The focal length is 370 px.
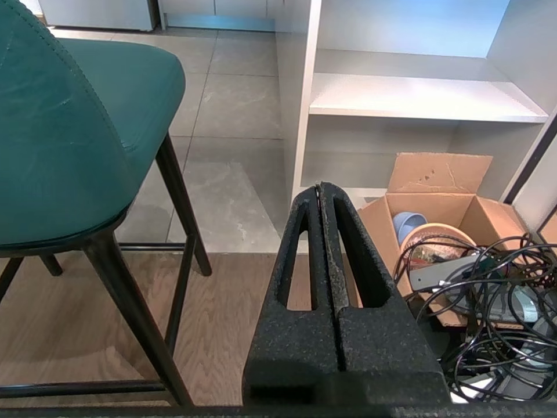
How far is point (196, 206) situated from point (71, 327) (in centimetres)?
48.1

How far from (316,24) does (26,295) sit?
3.050 feet

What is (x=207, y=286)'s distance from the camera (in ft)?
3.25

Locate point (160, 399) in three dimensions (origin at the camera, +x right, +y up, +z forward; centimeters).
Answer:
(-24.3, -39.3, 77.5)

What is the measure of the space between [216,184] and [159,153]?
50.8 centimetres

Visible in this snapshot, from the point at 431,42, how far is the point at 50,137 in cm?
101.0

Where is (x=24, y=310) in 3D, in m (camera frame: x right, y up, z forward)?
(-0.616, -0.247, 0.920)

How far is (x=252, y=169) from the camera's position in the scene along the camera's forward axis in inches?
53.15

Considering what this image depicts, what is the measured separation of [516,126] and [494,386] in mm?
664

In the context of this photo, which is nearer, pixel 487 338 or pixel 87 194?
pixel 87 194

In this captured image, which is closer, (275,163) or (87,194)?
(87,194)

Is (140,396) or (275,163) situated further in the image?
(275,163)

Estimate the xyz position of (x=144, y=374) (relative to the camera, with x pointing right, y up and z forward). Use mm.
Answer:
(-292, -360, 821)

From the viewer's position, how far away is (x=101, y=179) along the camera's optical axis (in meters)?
0.36

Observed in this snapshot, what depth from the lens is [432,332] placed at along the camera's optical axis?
0.64 meters

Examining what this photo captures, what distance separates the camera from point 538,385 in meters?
0.51

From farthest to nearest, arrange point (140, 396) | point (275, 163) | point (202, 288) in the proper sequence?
point (275, 163), point (202, 288), point (140, 396)

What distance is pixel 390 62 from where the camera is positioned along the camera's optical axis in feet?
3.18

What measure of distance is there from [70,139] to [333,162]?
3.196 feet

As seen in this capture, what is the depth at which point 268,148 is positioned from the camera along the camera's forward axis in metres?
1.45

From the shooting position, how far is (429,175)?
35.64 inches

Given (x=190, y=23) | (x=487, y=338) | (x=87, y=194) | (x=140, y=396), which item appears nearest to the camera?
(x=87, y=194)

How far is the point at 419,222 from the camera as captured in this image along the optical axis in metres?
0.95
